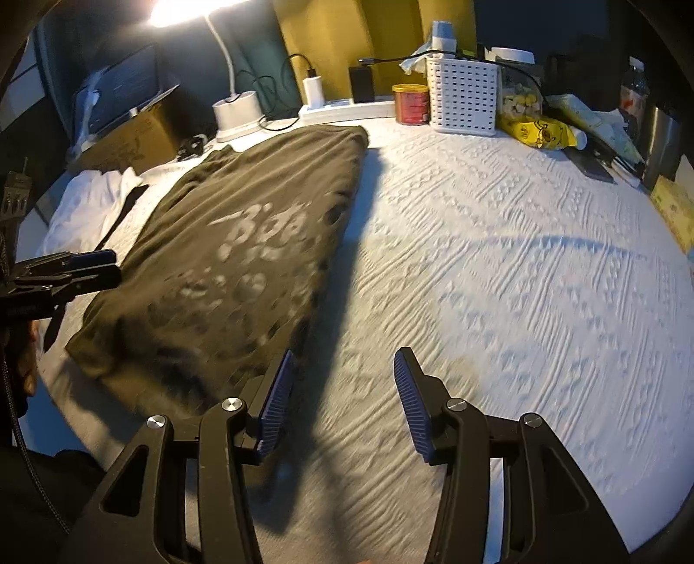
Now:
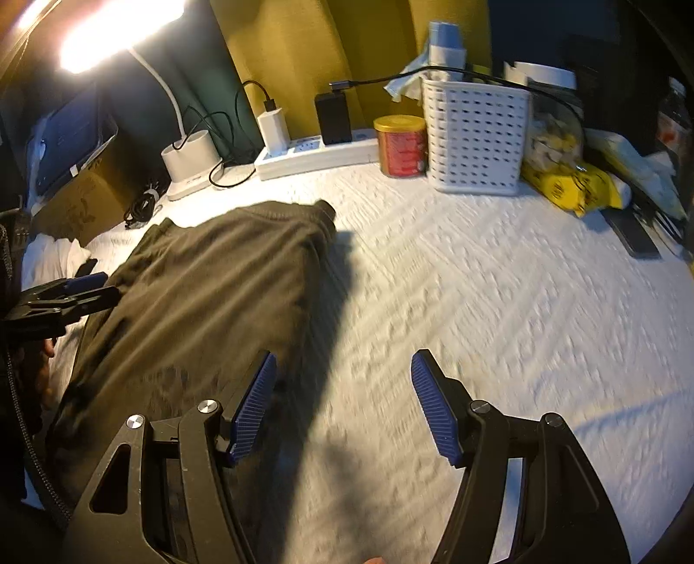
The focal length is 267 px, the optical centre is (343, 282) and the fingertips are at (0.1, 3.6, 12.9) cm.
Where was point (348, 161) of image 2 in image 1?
[371, 114]
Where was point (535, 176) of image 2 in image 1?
[508, 124]
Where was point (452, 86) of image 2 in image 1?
[445, 62]
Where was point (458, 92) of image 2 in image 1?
[449, 65]
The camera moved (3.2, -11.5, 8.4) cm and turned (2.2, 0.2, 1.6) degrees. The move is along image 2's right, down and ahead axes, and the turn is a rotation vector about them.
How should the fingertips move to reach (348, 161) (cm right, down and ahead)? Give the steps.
Same point in image 1: (371, 114)
Lens distortion: too large to triangulate
Depth by eye ≈ 30.7 cm
Right of the camera ≈ 0.5 cm
Down from the camera ≈ -15.1 cm
From the fingertips = (right, down, depth) - fingertips = (0.5, -15.1, 30.7) - (0.1, 3.6, 12.9) = (0.4, -18.7, 17.8) cm
Between the fingers? no
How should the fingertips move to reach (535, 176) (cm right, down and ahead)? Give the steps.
Same point in image 1: (508, 124)
Lens distortion: too large to triangulate
Depth by eye ≈ 21.3 cm
Right of the camera ≈ 20.5 cm
Down from the camera ≈ -11.3 cm
From the fingertips = (right, down, depth) - fingertips = (20.5, -11.3, 21.3) - (0.1, 3.6, 12.9) = (20.4, -14.9, 8.4) cm
Between the fingers? no
